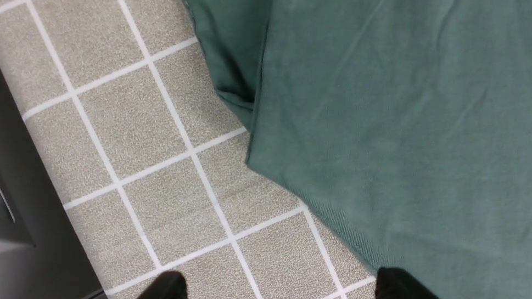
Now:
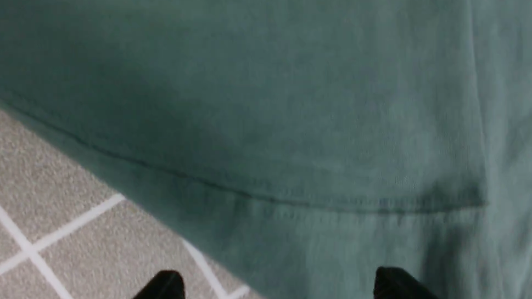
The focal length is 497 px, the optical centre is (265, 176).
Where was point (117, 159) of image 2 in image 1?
out of view
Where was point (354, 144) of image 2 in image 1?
out of view
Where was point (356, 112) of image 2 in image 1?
out of view
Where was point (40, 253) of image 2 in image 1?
out of view
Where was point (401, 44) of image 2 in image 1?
out of view
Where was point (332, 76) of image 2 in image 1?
out of view
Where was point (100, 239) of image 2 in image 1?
out of view
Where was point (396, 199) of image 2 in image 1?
out of view
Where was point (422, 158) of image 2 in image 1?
out of view
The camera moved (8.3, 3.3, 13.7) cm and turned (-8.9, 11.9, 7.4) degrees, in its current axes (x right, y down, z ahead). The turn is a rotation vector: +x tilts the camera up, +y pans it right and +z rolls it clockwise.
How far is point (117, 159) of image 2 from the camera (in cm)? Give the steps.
Match in image 1: out of view, so can't triangulate
Estimated depth ≈ 14.8 cm
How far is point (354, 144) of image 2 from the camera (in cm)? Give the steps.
Match in image 1: out of view, so can't triangulate
Estimated depth ≈ 16.6 cm
